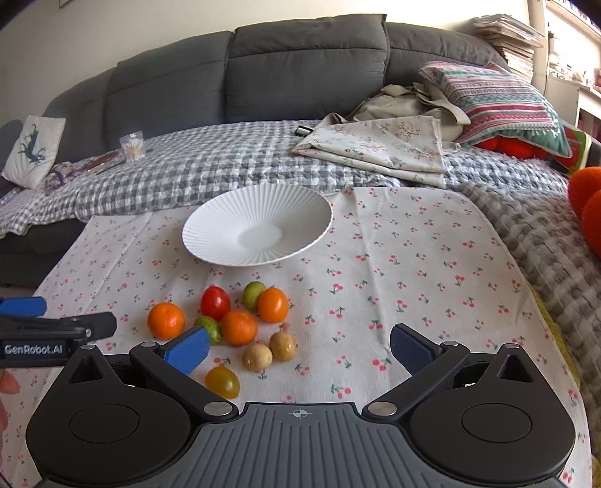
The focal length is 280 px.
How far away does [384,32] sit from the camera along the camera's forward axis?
74.8cm

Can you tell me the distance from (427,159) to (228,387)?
0.517 metres

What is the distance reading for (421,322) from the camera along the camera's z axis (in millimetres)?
272

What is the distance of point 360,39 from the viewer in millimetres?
737

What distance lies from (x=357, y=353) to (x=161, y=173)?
1.738ft

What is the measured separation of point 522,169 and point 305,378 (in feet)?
2.135

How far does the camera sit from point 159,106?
0.872 metres

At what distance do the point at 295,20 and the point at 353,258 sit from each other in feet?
3.311

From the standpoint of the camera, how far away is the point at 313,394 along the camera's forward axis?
0.731 ft

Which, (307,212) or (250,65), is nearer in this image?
(307,212)

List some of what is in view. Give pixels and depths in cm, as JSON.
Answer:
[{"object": "clustered fruits", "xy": [240, 327], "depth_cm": 26.2}, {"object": "cloth", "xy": [413, 263], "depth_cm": 34.3}]

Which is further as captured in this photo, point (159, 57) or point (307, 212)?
point (159, 57)

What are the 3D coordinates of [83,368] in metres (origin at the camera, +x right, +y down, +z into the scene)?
(-0.070, 0.034, 0.064)

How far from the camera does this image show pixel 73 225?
54.1 cm

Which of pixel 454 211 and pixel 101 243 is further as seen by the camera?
pixel 101 243

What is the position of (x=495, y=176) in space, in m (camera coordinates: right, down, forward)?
(0.412, -0.178, 0.475)

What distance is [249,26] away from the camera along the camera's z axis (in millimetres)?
830

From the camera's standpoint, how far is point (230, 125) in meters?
0.856
